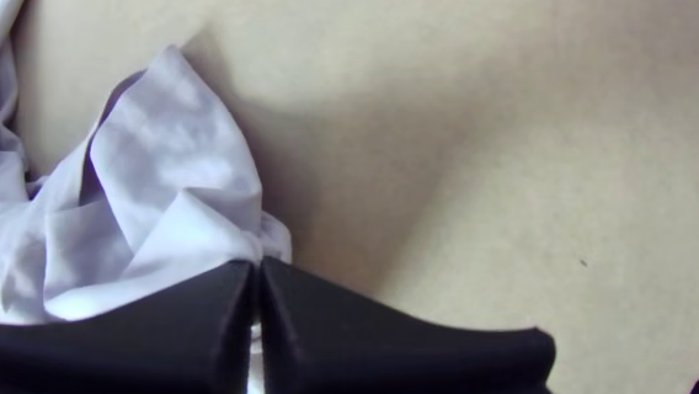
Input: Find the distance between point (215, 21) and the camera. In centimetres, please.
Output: Roughly 19.1 centimetres from the viewpoint.
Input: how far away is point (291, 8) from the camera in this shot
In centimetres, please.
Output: 17.7 centimetres from the camera.
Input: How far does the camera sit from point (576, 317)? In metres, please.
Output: Roughly 0.144 metres from the viewpoint.
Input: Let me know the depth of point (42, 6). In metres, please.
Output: It's roughly 0.248 metres from the lens.
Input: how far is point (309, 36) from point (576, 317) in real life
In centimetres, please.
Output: Roughly 16.2 centimetres.
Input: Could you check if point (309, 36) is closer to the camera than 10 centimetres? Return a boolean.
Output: False
